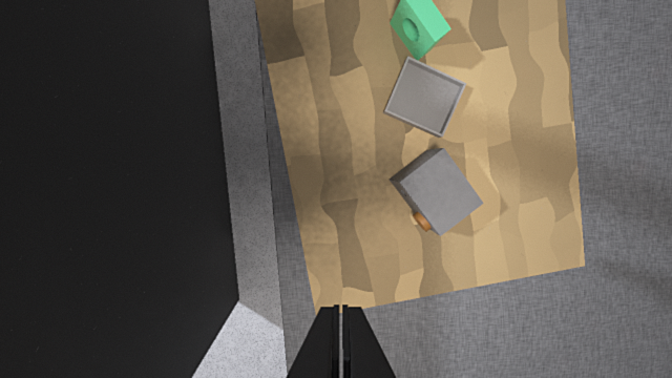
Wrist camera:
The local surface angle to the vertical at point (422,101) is 90°.
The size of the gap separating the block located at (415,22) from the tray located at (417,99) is 5 millimeters.
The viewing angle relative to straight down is 6°.
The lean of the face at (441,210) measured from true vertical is 90°.
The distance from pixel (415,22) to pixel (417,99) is 97 millimeters.
